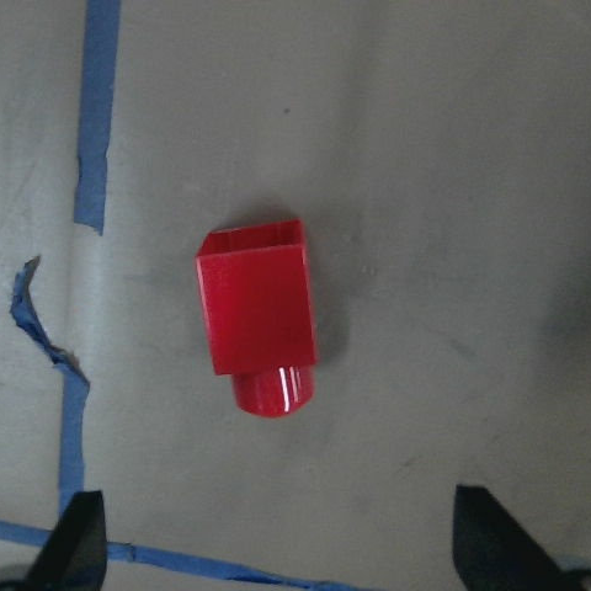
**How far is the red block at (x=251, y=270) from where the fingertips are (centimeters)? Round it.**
7

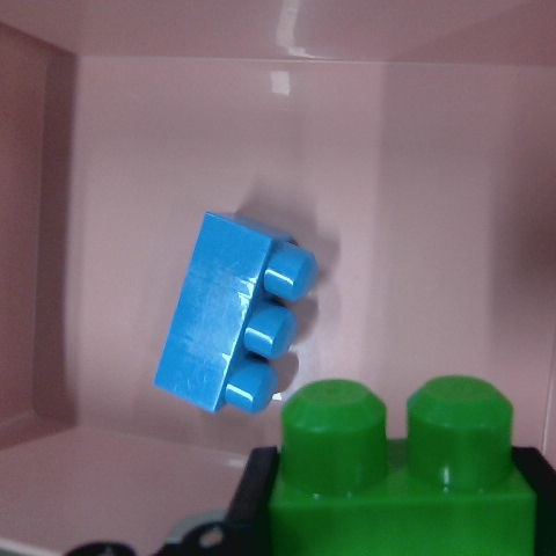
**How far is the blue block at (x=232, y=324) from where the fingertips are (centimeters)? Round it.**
13

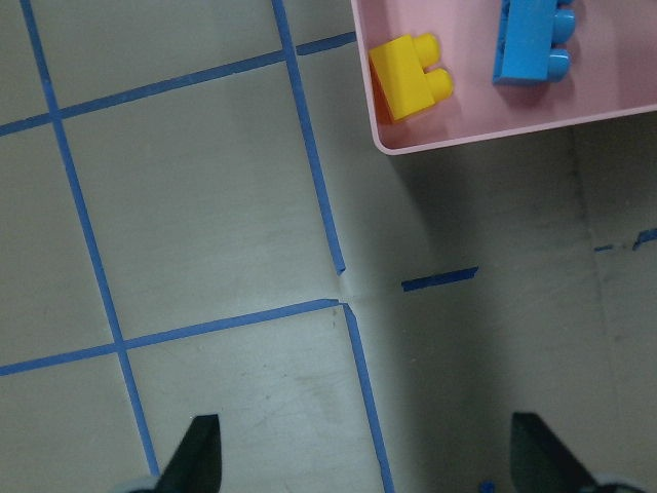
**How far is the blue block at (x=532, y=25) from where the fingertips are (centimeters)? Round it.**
37

